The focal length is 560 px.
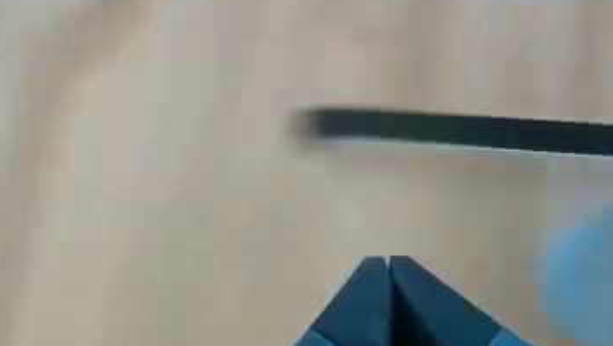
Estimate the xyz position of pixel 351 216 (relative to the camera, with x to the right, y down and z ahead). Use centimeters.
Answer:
(2.0, 1.9, 24.6)

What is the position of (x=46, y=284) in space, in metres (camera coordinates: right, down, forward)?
(-0.192, 0.082, 0.419)

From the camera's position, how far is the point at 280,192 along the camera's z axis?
16.06 inches

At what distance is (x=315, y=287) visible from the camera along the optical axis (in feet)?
1.272

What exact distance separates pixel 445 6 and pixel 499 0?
0.131 feet

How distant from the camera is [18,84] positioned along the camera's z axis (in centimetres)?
46.0

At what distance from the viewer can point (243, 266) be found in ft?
1.312

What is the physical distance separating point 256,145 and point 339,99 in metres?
0.070

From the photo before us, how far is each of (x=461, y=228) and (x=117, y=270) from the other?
27.3cm

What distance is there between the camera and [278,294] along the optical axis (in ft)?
1.283

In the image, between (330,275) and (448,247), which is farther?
(330,275)

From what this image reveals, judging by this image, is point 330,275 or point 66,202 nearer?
point 330,275

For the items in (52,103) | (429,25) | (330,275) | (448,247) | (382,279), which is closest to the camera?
(382,279)

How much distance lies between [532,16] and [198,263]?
30.3 cm

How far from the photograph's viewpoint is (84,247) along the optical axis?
16.56 inches

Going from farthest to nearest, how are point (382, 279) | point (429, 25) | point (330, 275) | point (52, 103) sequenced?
point (52, 103)
point (429, 25)
point (330, 275)
point (382, 279)

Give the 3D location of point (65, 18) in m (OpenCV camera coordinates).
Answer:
(-0.197, -0.126, 0.468)

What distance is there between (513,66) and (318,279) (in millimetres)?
207

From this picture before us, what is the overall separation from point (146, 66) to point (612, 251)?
0.353 meters

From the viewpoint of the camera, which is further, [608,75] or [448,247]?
[608,75]

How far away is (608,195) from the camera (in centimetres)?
23.2

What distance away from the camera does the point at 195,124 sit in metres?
0.430

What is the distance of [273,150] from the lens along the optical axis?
41.6cm
